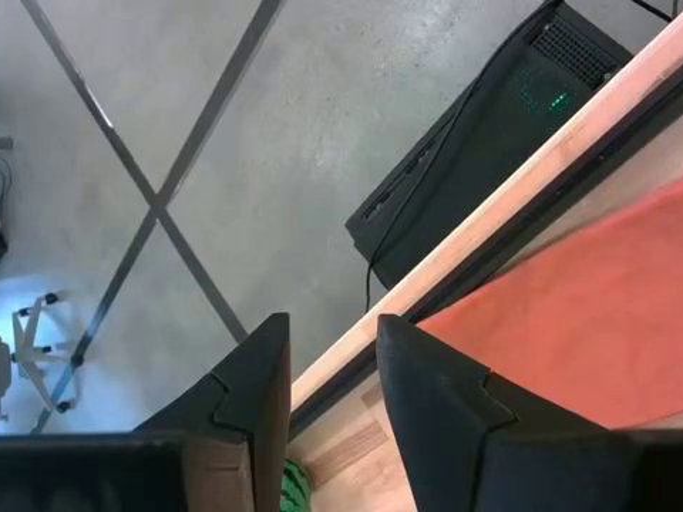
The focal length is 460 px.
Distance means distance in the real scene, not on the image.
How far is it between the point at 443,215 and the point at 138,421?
1.915 meters

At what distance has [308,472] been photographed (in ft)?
1.583

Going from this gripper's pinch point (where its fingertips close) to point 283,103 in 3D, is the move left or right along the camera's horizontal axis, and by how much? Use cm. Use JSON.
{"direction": "left", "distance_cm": 19.4}

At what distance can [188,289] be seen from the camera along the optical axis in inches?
73.89

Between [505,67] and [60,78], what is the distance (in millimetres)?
2242

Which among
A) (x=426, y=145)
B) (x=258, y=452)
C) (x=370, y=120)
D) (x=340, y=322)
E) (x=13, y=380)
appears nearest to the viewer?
(x=258, y=452)

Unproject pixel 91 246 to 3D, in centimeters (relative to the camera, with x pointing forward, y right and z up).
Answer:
(225.7, -127.1, 4.7)

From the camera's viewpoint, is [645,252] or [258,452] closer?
[258,452]

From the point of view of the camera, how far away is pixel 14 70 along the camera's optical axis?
249.1 cm

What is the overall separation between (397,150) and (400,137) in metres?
0.035

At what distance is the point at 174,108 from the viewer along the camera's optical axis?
182.2cm

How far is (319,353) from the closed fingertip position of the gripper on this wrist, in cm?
145.9

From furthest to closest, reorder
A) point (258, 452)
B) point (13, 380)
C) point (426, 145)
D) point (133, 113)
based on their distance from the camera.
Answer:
point (13, 380)
point (133, 113)
point (426, 145)
point (258, 452)

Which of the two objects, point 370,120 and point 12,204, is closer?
point 370,120

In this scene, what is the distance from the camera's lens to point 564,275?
0.322 meters

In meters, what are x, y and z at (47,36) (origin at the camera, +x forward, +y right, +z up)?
(2.301, -1.546, 1.160)

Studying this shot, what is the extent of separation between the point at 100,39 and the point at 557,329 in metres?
2.358

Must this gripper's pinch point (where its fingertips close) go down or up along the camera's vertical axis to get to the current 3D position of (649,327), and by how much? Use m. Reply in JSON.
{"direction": "down", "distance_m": 0.026}

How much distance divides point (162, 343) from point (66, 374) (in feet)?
3.404

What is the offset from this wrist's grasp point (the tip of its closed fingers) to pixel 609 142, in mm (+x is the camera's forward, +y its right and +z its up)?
(187, 163, 88)

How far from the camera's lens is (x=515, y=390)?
0.072 m

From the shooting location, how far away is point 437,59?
4.042 feet

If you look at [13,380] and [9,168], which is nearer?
[9,168]

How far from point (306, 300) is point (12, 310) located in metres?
2.458

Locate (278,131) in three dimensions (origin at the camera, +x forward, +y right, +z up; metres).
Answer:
(1.549, -0.215, 0.419)

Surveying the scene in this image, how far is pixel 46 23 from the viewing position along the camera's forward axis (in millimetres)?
2296

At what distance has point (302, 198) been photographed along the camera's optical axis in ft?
4.968
